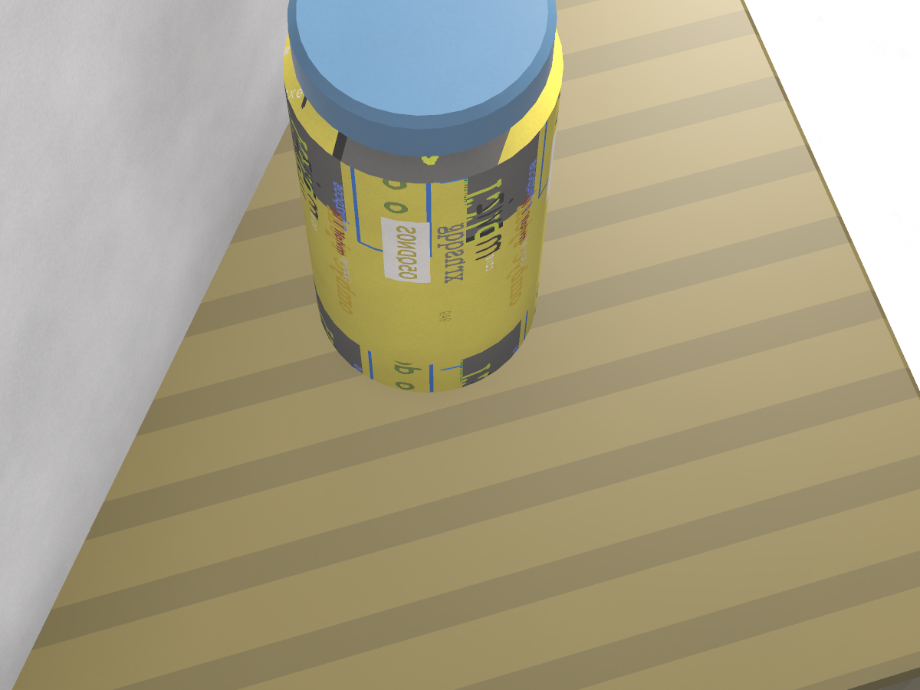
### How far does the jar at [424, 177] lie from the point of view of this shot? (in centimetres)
The jar at [424, 177] sits 36.7 cm from the camera.

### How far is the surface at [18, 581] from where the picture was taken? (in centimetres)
The range from the camera to the surface at [18, 581] is 41.9 cm.

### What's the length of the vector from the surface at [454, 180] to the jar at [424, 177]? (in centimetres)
The jar at [424, 177] lies at a distance from the surface at [454, 180] of about 0.6 cm.

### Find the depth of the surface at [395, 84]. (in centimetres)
The depth at the surface at [395, 84] is 35.4 cm.

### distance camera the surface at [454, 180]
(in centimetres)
The distance from the camera to the surface at [454, 180] is 36.8 cm.

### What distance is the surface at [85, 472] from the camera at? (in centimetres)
Seen from the camera, the surface at [85, 472] lies at a depth of 44.1 cm.

